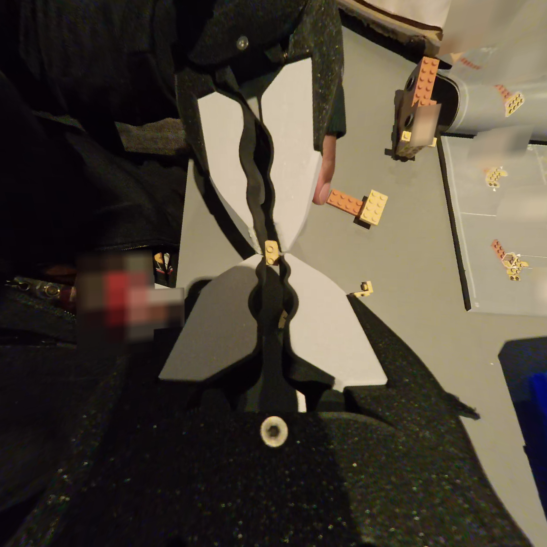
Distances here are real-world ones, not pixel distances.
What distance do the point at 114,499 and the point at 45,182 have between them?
0.23 meters

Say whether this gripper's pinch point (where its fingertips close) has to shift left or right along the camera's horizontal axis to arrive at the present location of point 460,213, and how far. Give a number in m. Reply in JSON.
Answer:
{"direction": "right", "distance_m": 0.178}

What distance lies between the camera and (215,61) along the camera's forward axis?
0.386ft

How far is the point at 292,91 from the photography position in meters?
0.11

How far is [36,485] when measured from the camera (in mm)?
173

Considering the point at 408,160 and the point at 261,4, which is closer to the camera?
the point at 261,4

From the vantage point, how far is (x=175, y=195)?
339mm

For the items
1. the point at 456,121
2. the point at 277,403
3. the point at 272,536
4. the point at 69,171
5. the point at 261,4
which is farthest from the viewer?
the point at 456,121

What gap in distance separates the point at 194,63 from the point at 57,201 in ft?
0.49

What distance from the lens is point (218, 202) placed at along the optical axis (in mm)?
210

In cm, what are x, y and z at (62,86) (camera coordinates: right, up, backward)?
(-21.1, 18.7, -23.0)

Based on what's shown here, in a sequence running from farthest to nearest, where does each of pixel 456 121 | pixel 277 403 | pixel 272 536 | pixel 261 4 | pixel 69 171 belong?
1. pixel 456 121
2. pixel 69 171
3. pixel 277 403
4. pixel 261 4
5. pixel 272 536

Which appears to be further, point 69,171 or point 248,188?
point 69,171

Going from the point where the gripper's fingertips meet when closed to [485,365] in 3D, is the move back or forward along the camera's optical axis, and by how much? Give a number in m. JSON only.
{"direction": "forward", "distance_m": 0.043}

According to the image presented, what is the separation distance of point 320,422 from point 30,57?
371 millimetres

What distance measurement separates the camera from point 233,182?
13.1 centimetres

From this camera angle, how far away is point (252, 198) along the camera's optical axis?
0.438 feet

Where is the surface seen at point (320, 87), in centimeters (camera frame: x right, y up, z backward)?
(2.2, 8.7, -10.8)

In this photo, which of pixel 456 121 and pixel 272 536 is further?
pixel 456 121

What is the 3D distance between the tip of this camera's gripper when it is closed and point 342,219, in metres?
0.10

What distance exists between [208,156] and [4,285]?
15.0 centimetres

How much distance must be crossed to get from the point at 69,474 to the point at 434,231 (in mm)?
270

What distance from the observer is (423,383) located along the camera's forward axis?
0.209 ft

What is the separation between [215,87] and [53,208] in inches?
6.12

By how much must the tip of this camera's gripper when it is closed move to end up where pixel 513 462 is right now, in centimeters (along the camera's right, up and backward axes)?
(17.7, -14.9, -2.5)

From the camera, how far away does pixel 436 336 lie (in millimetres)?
190

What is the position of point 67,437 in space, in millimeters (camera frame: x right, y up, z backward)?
(-157, -125, -175)
